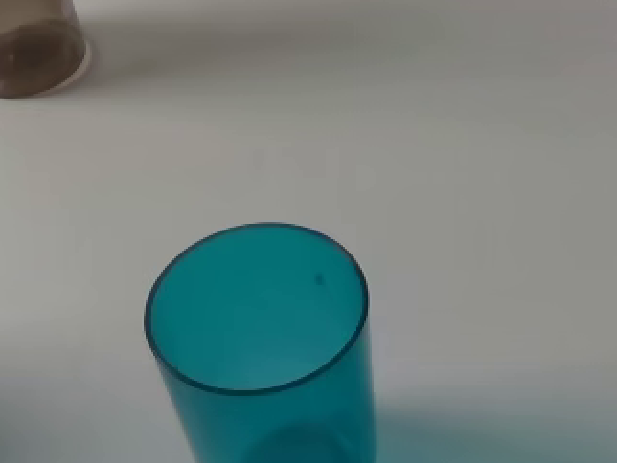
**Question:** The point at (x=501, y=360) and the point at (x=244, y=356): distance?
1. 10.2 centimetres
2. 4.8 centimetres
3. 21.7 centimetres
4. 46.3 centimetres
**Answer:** 1

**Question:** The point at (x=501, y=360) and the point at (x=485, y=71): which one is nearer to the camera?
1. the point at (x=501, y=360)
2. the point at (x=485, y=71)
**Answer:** 1

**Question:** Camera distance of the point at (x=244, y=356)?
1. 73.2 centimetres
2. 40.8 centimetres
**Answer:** 2

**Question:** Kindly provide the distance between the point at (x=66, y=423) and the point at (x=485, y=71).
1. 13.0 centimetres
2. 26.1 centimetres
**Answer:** 2

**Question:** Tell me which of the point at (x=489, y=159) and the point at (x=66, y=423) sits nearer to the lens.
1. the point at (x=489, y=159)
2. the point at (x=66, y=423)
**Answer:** 2

